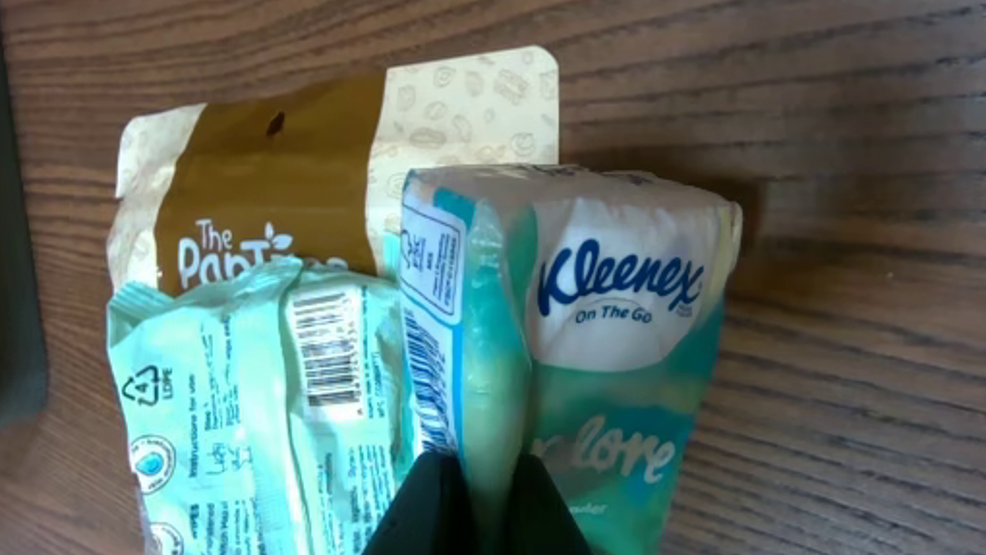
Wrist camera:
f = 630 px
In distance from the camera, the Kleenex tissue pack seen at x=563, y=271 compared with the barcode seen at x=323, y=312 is closer.
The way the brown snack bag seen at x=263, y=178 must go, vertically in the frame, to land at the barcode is down.
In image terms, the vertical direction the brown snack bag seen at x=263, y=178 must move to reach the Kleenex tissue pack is down.
